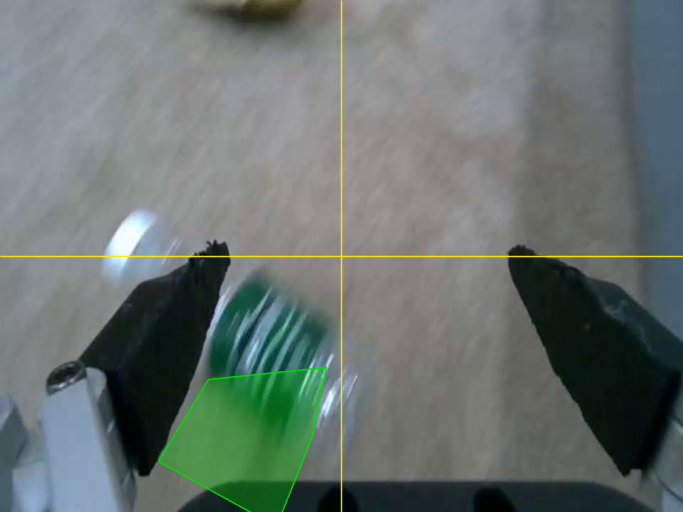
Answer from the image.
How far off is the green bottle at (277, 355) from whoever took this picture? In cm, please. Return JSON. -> {"estimate_cm": 21.9}
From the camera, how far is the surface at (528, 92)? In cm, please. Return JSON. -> {"estimate_cm": 41.7}
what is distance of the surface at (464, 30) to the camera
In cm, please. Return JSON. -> {"estimate_cm": 45.4}
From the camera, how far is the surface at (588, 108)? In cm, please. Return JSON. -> {"estimate_cm": 41.4}
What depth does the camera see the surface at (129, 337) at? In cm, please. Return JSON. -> {"estimate_cm": 7.6}
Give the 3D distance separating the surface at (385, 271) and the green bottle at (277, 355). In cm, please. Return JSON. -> {"estimate_cm": 10.3}
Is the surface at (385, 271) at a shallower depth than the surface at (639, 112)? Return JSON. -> {"estimate": true}
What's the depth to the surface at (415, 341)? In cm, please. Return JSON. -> {"estimate_cm": 25.7}
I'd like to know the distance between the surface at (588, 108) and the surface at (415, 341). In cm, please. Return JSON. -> {"estimate_cm": 34.1}
